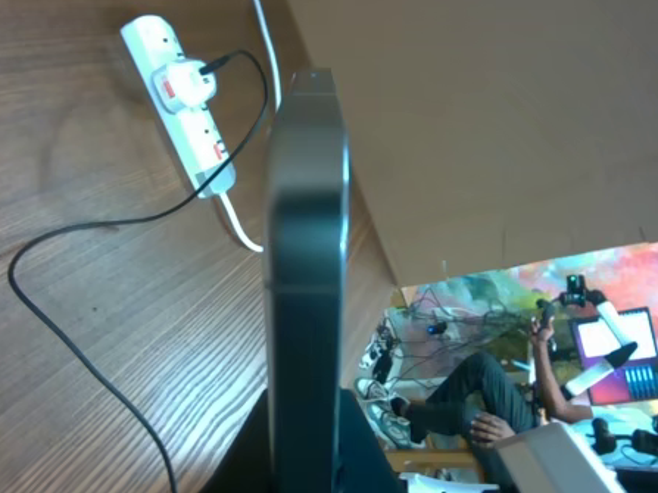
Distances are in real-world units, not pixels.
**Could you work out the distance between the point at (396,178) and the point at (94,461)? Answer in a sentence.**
Taking depth into account, the point at (396,178) and the point at (94,461) are 67.7 cm apart.

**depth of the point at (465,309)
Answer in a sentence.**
The photo places the point at (465,309) at a depth of 258.3 cm.

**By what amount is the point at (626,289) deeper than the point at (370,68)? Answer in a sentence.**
From the viewpoint, the point at (626,289) is farther than the point at (370,68) by approximately 147.0 cm.

